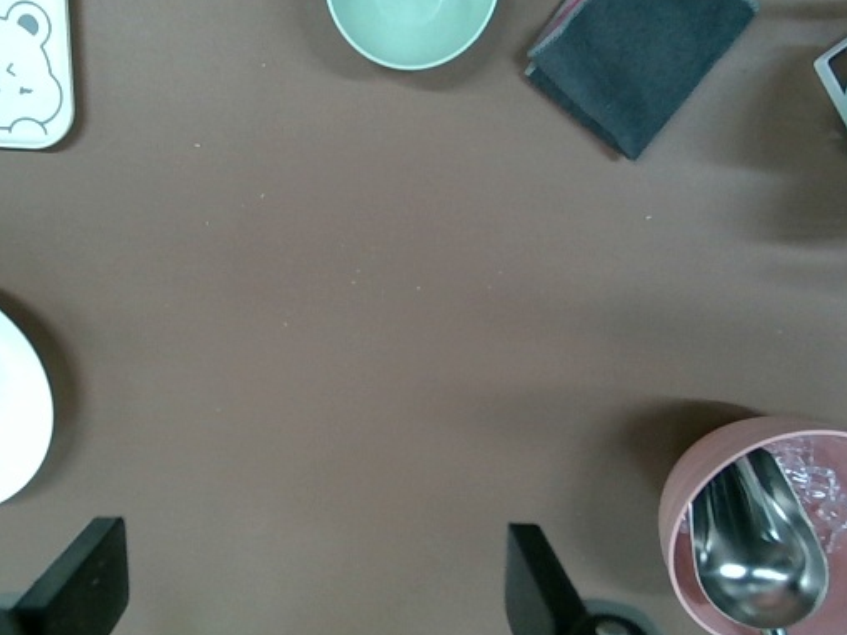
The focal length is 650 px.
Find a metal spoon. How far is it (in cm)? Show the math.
Pixel: (757, 550)
Edges: (701, 586), (813, 527)
Span in pixels = √((813 − 701)² + (586 − 527)²) = 127 px
True span ≈ 9.9 cm
Distance = focal length × true span / span in pixels = 650 × 9.9 / 127 = 50.7 cm
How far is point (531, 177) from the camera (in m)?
0.52
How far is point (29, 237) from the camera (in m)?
0.55
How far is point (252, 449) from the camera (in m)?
0.59
